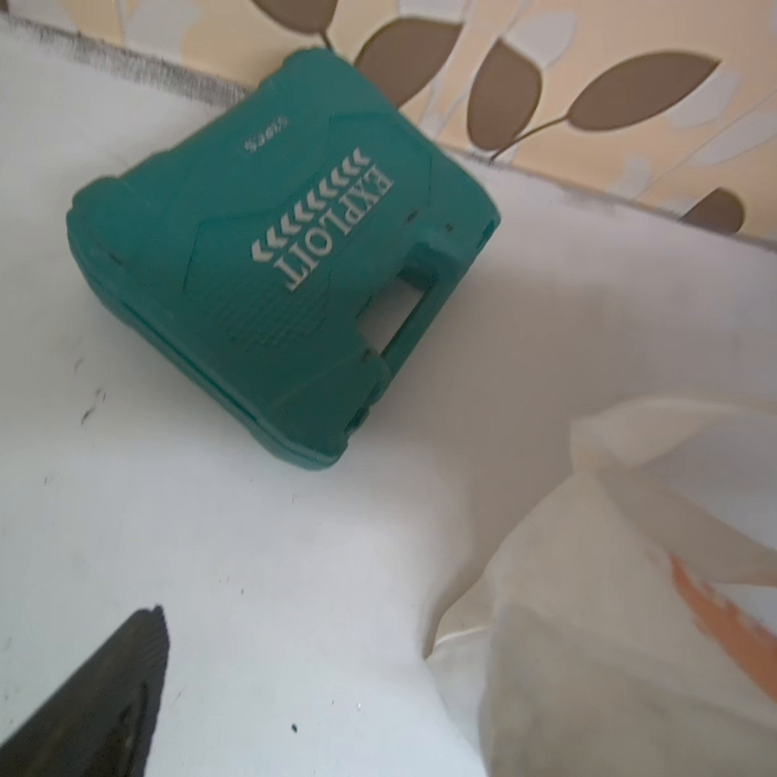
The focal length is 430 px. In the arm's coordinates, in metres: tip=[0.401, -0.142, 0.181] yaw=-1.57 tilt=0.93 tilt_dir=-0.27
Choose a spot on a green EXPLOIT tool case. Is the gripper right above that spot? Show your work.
Green EXPLOIT tool case: pixel (240, 247)
Spot straight below the gripper: (231, 606)
Offset right in the image: about -0.020 m (measured parallel to the ground, though from here the point appears right of the landing spot)
Offset up in the image: about 0.176 m
Image right, in the arm's axes = (cos(yaw), sin(yaw)) = (cos(-1.57), sin(-1.57)) = (0.001, -1.000)
Image up, in the arm's axes = (-sin(yaw), cos(yaw)) = (1.000, 0.001)
Move = offset right * image right + offset up * image up = -0.020 * (0.001, -1.000) + 0.176 * (1.000, 0.001) = (0.176, 0.020) m
Target = tip + move = (0.401, -0.142) + (0.176, 0.020) = (0.577, -0.122) m
Length of the move = sqrt(0.176^2 + 0.020^2) = 0.177 m
Lined up (within 0.02 m)? 0.177 >= 0.02, so no
